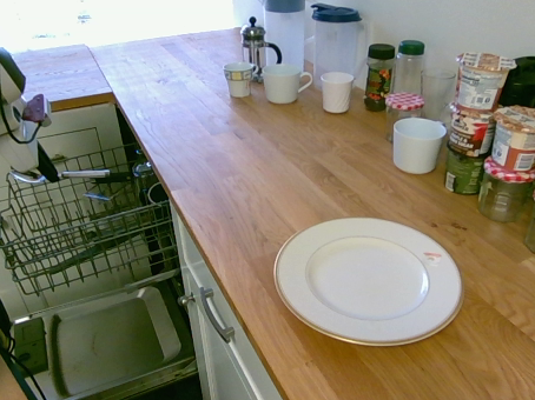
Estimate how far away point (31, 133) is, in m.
0.903
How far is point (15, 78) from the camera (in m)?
0.745
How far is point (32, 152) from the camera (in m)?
0.861
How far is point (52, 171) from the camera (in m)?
0.968
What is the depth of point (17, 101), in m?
0.837
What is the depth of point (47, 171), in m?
0.963
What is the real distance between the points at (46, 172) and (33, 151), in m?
0.103
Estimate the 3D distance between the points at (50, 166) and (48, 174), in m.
0.024
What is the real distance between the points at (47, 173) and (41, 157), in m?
0.049
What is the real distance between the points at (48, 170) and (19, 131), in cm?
15.6
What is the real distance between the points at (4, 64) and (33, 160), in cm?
19.0
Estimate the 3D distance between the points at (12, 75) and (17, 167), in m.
0.184
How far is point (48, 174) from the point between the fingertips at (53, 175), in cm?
1.8
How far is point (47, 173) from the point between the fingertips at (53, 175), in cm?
2.2
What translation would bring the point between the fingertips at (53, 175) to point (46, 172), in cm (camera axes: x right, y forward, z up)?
-0.2, -2.5, 0.6
